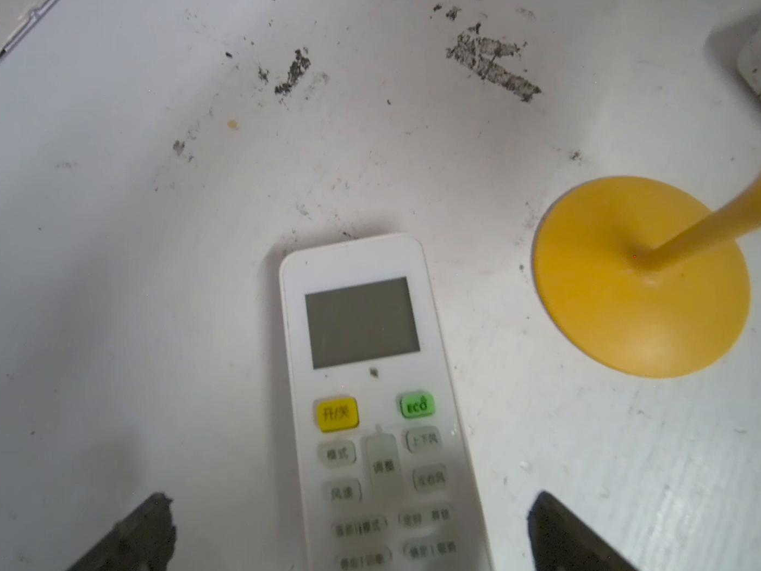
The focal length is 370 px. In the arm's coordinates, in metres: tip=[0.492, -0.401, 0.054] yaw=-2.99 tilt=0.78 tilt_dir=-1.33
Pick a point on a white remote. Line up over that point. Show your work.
White remote: pixel (369, 411)
Where the gripper would land: (349, 498)
Gap right in the picture ≈ 0.008 m
Gap up in the picture ≈ 0.023 m
Picture right, in the arm's axes = (cos(yaw), sin(yaw)) = (cos(-2.99), sin(-2.99)) = (-0.989, -0.151)
Picture up, in the arm's axes = (-sin(yaw), cos(yaw)) = (0.151, -0.989)
Move = gap right × picture right + gap up × picture up = 0.008 × (-0.989, -0.151) + 0.023 × (0.151, -0.989) = (-0.004, -0.024) m
Target = tip + move = (0.492, -0.401) + (-0.004, -0.024) = (0.488, -0.425) m
Distance to move = √((-0.004)² + (-0.024)²) = 0.024 m
Lined up already (within 0.02 m)? 0.024 ≥ 0.02, so no
